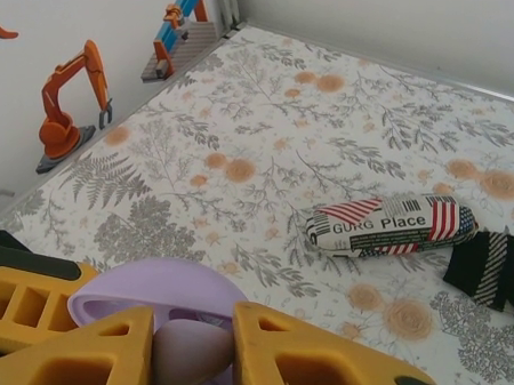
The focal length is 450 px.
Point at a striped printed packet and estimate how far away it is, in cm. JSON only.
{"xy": [407, 223], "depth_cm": 44.6}
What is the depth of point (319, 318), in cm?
43.9
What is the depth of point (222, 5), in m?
0.867
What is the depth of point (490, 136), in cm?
53.2
